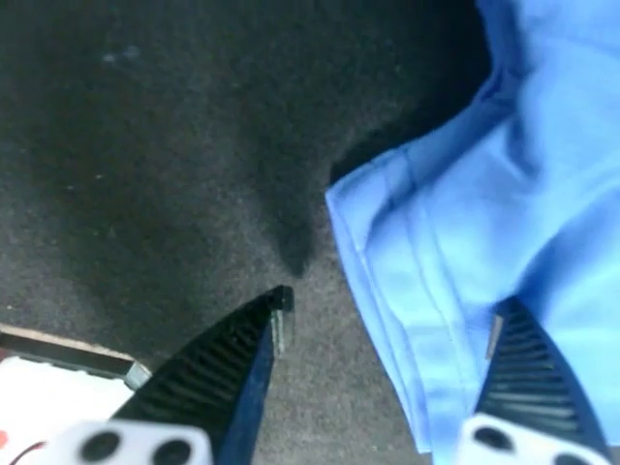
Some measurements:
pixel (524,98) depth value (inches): 3.6
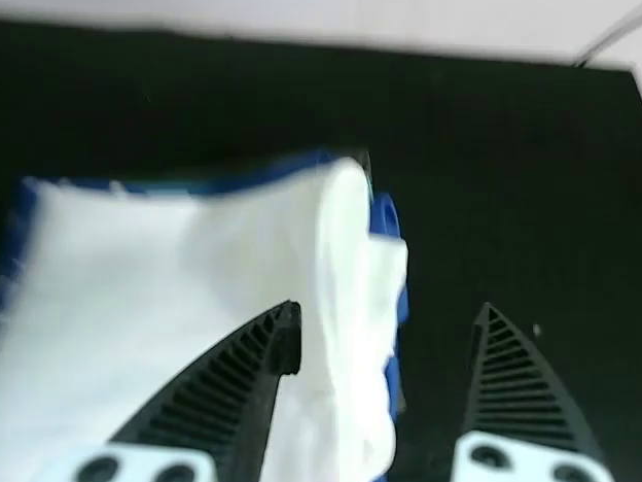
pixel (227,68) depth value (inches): 11.3
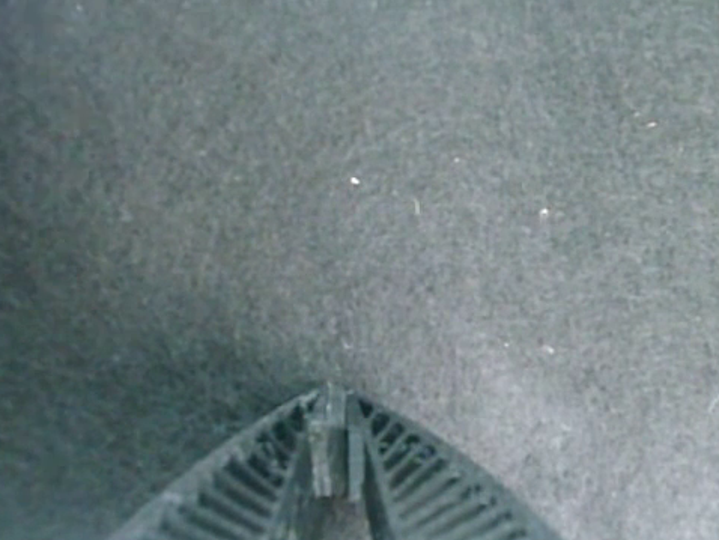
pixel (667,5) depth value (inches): 5.9
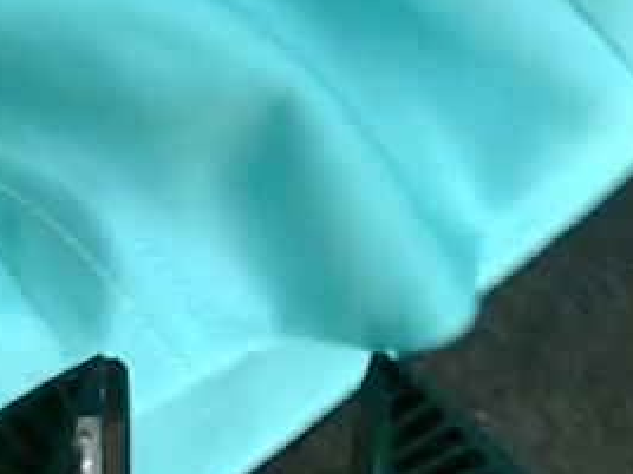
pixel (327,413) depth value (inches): 5.8
